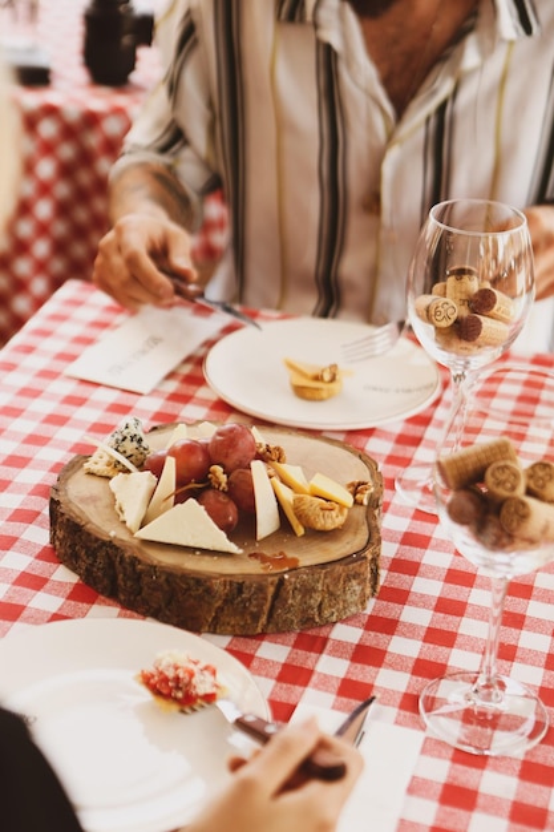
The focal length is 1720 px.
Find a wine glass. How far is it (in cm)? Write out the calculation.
Position in the image: (465, 298)
Endpoints: (420, 508), (489, 202)
Span in the image = sqrt((489 - 420)^2 + (508 - 202)^2) = 314 px
Real span: about 21.4 cm
Distance from the camera = focal length * real span / span in the image = 1720 * 21.4 / 314 = 117.2 cm
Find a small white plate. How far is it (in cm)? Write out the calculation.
Position in the image: (319, 344)
Endpoints: (205, 363), (439, 387)
Span in the image = sqrt((439 - 205)^2 + (387 - 363)^2) = 235 px
Real span: about 19.1 cm
Distance from the camera = focal length * real span / span in the image = 1720 * 19.1 / 235 = 139.8 cm
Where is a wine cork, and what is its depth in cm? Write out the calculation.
Position in the image: (473, 463)
Endpoints: (441, 476), (512, 444)
Span in the image = sqrt((512 - 441)^2 + (476 - 444)^2) = 78 px
Real span: about 4.3 cm
Distance from the camera = focal length * real span / span in the image = 1720 * 4.3 / 78 = 94.8 cm
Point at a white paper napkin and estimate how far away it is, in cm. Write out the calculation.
Position in the image: (145, 347)
Endpoints: (68, 375), (225, 315)
Span in the image = sqrt((225 - 68)^2 + (375 - 315)^2) = 168 px
Real span: about 14.0 cm
Distance from the camera = focal length * real span / span in the image = 1720 * 14.0 / 168 = 143.3 cm
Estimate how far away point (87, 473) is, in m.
1.185
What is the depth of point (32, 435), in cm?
129.5
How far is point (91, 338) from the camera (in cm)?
146.4
